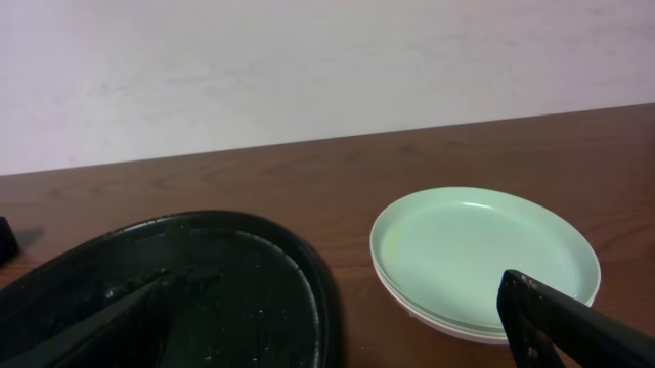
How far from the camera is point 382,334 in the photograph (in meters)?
0.267

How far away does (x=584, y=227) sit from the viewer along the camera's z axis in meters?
0.335

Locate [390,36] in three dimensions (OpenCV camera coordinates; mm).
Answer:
(103, -230, 519)

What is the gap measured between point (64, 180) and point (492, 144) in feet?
2.475

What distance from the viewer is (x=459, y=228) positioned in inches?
13.78

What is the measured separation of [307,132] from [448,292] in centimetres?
39.2

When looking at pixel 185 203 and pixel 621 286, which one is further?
pixel 185 203

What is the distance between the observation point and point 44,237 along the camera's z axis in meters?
0.459

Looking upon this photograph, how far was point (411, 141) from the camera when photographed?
0.558 metres

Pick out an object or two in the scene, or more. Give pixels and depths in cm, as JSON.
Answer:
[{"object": "top plate", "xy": [481, 250], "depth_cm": 32.3}]

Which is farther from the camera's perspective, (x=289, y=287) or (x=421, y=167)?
(x=421, y=167)

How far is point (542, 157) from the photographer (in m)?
0.458

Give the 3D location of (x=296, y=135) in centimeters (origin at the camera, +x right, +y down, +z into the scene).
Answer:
(-5.2, -8.6, 60.8)

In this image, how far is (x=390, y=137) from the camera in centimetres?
58.1

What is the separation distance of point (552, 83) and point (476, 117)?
0.128 m

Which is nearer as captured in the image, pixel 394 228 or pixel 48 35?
pixel 394 228

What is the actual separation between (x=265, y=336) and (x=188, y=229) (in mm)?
193

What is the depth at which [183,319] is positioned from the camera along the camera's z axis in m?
0.302
